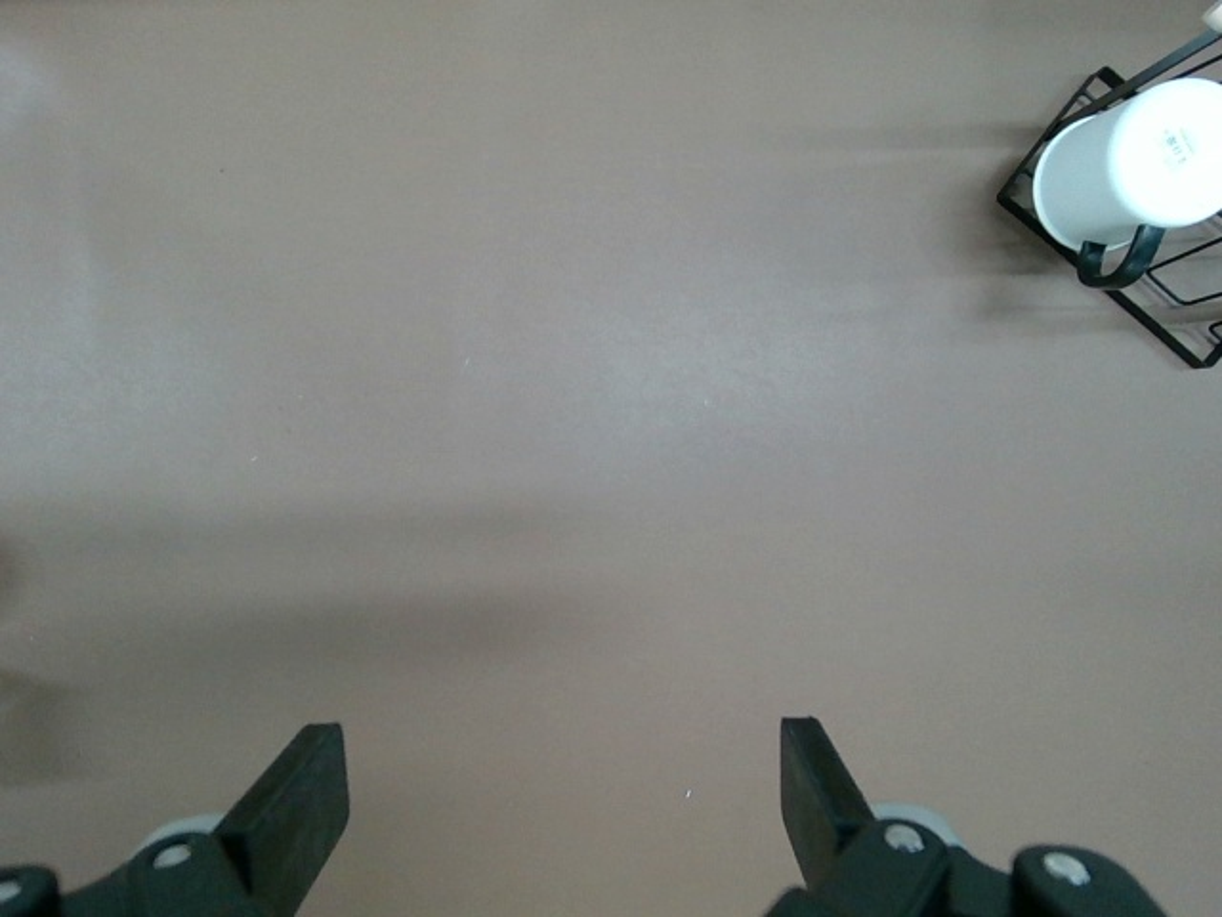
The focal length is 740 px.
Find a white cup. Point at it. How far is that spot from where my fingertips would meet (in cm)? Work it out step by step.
Where the fingertips would meet: pixel (567, 730), depth ≈ 16.4 cm
White cup: pixel (1138, 163), depth ≈ 43.1 cm
Ahead = object depth − fingertip depth = 43.1 − 16.4 = 26.7 cm
Right of the fingertips ≈ 31.9 cm
Down from the fingertips ≈ -23.5 cm
Straight-line distance = √(ahead² + right² + down²) = √(26.7² + 31.9² + (-23.5)²) = 47.8 cm
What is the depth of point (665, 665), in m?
0.599
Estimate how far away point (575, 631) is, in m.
0.595
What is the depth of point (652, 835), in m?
0.607
